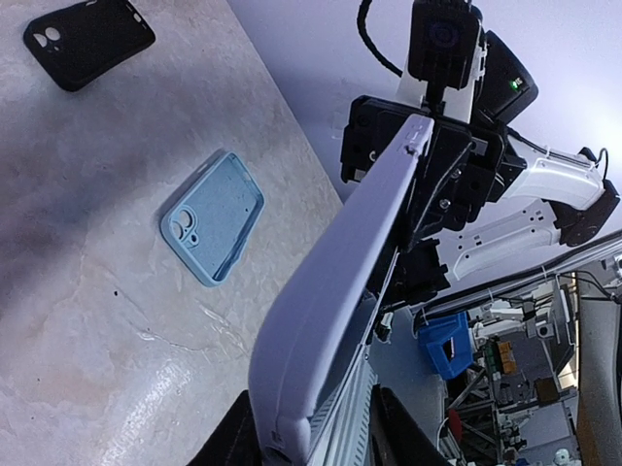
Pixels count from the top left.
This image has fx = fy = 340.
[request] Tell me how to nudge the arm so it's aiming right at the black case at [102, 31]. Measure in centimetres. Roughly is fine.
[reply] left: 19 centimetres; up: 15 centimetres
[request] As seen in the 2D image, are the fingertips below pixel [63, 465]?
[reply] no
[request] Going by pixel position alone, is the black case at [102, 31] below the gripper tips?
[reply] no
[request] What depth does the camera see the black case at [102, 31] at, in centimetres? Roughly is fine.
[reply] 24 centimetres
